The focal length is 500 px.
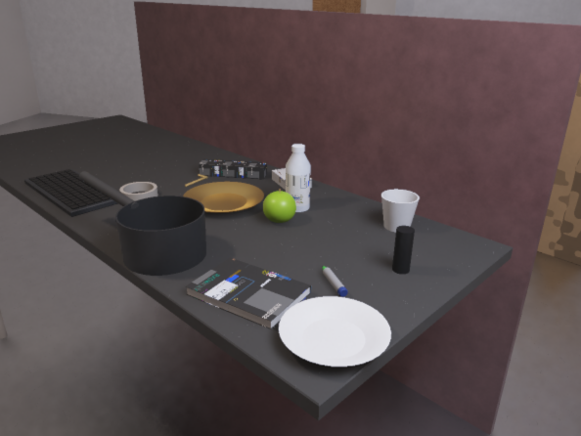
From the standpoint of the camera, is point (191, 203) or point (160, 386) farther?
point (160, 386)

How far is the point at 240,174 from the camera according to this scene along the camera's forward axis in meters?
1.43

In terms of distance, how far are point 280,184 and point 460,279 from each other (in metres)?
0.59

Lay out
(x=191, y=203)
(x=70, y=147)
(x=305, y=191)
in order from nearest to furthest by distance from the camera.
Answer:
(x=191, y=203), (x=305, y=191), (x=70, y=147)

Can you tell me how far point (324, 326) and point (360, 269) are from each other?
8.00 inches

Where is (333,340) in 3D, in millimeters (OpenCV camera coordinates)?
(66, 189, 772)

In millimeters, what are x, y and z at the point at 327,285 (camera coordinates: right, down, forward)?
(67, 125, 921)

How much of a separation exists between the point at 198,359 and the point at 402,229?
1.02m

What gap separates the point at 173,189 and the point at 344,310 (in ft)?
2.29

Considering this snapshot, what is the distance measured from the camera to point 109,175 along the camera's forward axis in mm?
1442

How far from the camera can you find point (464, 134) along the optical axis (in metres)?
1.20

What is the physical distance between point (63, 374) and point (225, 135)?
978mm

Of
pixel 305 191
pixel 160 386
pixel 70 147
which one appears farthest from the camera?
pixel 70 147

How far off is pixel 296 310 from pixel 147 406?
0.91 meters

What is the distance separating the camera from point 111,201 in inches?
48.87

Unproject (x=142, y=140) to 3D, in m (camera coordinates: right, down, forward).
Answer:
(-0.523, -0.274, 1.771)

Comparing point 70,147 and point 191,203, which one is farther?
point 70,147

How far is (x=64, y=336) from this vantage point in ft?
5.88

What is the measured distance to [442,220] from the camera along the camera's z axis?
1.31 m

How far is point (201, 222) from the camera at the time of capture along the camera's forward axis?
966 millimetres

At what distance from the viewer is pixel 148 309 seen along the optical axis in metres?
1.95

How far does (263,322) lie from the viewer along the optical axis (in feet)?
2.65

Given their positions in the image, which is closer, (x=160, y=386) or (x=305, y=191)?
(x=305, y=191)
